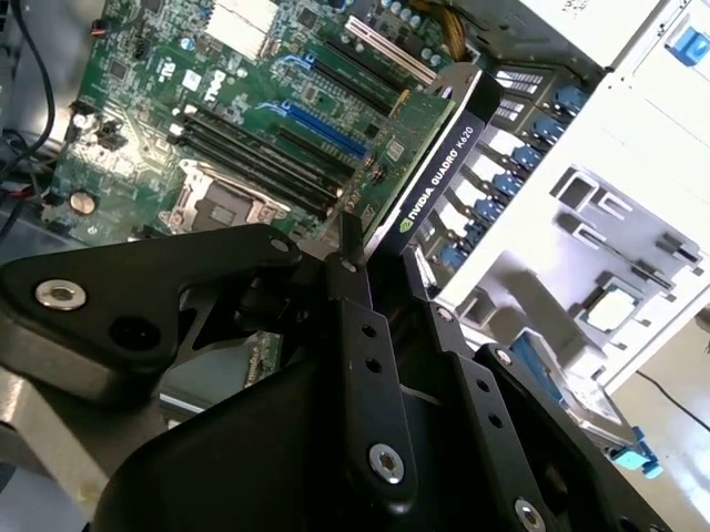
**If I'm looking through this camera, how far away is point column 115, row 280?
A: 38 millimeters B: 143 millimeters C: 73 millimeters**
C

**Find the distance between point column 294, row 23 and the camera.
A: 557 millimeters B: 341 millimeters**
B

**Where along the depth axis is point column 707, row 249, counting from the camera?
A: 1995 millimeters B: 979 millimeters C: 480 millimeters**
C

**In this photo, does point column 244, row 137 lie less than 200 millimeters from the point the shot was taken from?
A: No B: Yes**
A

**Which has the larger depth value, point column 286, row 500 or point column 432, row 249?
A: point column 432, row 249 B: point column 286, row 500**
A

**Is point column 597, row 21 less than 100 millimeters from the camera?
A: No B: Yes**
A

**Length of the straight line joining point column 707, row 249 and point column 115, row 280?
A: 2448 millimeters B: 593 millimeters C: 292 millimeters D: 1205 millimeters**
B

